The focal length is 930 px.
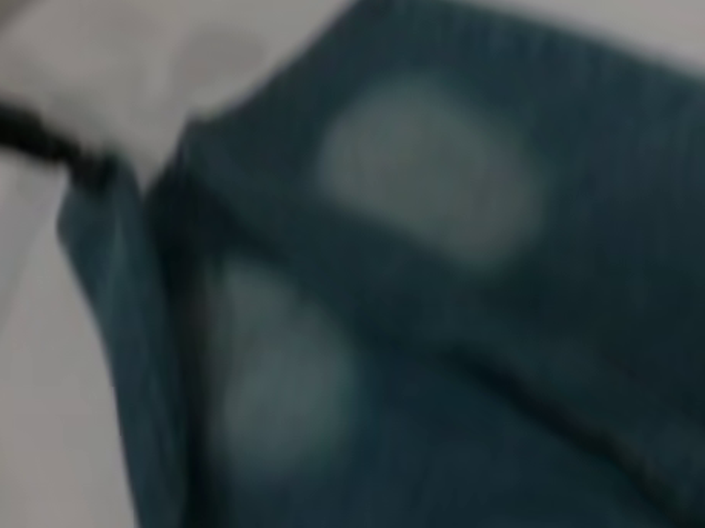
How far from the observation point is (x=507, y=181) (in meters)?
0.443

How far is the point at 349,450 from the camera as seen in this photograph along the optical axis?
0.408m

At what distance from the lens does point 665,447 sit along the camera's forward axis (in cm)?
33.5

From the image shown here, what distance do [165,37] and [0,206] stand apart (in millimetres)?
165

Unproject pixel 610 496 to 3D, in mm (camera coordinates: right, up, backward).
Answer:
(95, -86, -340)

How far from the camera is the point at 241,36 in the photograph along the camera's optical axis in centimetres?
63.3

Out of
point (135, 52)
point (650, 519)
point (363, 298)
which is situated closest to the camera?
point (650, 519)

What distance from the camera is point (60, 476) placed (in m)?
0.490

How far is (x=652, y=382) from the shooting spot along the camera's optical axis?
35.4 cm

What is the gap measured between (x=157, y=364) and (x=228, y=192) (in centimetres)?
11.3

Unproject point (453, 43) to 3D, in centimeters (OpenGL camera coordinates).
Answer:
(5.7, 12.3, -51.9)

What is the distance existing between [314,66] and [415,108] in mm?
98

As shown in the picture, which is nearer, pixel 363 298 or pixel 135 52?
pixel 363 298

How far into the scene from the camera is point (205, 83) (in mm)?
624

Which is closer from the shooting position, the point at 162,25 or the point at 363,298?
the point at 363,298

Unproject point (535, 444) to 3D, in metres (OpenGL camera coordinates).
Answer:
(0.073, -0.072, -0.367)

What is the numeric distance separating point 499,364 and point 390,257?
0.294ft

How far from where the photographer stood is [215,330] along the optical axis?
492 millimetres

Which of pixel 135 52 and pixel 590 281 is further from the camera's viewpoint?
pixel 135 52

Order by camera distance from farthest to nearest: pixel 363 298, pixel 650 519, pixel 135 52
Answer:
pixel 135 52
pixel 363 298
pixel 650 519

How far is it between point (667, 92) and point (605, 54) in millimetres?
45

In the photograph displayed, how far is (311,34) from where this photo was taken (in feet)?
1.960

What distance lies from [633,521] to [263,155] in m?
0.310
